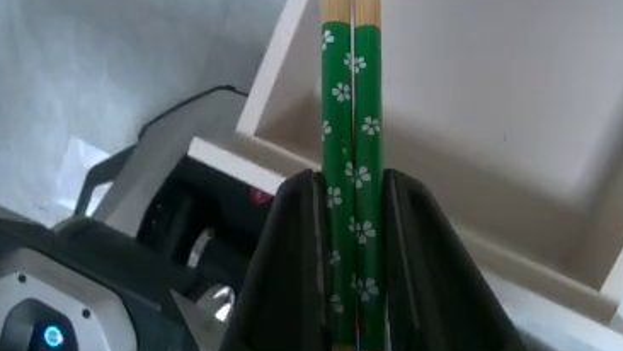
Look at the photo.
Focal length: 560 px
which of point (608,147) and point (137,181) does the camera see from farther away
Point (137,181).

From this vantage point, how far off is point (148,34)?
1049 mm.

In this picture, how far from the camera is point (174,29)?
1033 mm.

